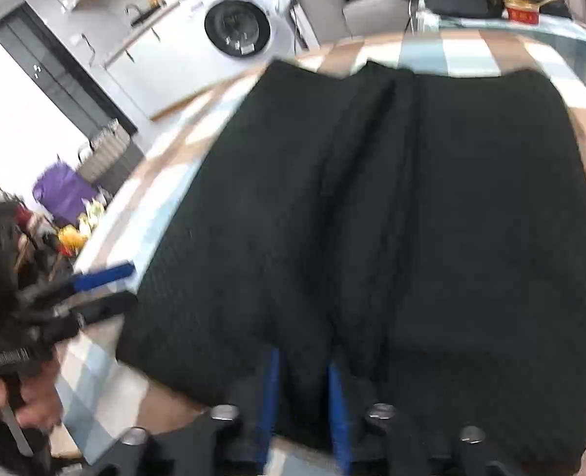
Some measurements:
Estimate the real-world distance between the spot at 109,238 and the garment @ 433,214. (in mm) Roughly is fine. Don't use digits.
Four hundred thirty-seven millimetres
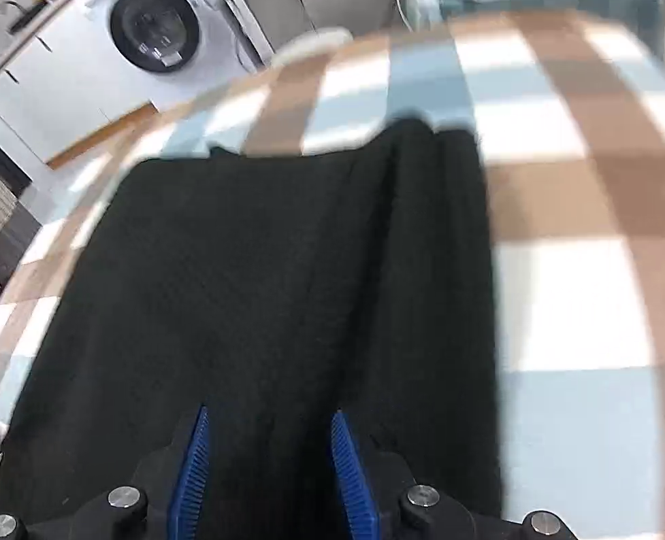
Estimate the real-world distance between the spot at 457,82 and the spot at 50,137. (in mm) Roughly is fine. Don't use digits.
Three thousand two hundred fifty-four millimetres
